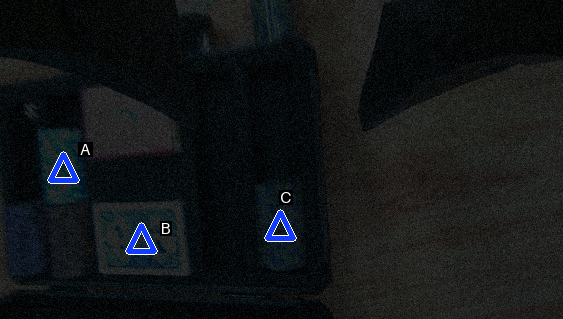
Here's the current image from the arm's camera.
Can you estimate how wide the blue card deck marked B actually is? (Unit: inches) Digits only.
2.6
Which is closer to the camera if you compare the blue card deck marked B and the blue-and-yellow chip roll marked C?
blue-and-yellow chip roll
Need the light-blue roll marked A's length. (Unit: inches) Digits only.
2.8
